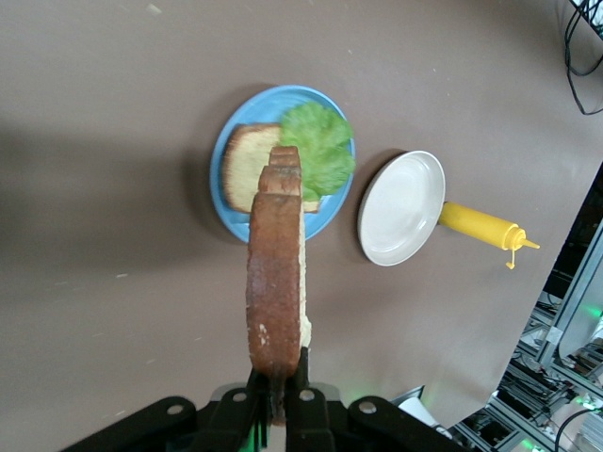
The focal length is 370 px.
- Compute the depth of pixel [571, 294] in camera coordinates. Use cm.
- 182 cm
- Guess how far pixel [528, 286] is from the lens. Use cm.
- 121 cm
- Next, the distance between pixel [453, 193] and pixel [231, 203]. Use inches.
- 19 in
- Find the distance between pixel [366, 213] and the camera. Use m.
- 0.58 m
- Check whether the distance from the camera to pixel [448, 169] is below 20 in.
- nope
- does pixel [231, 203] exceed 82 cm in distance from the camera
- nope
